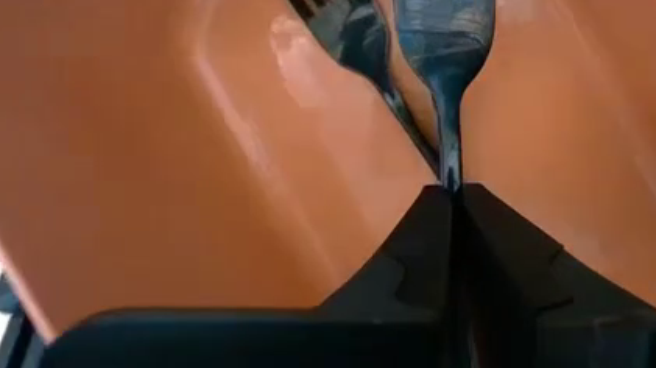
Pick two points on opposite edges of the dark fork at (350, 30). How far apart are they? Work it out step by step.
Real size ≈ 2.2 cm
Opposite edges: (325, 49), (379, 9)
Size in the image = sqrt((379 - 325)^2 + (49 - 9)^2) = 67 px
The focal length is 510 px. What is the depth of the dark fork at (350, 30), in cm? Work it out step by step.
Distance = focal length * real size / size in the image = 510 * 2.2 / 67 = 16.7 cm
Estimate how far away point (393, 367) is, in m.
0.036
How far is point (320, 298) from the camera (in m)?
0.174
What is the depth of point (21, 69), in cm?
12.0
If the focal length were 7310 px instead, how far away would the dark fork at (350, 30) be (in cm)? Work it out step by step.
Distance = focal length * real size / size in the image = 7310 * 2.2 / 67 = 240.0 cm
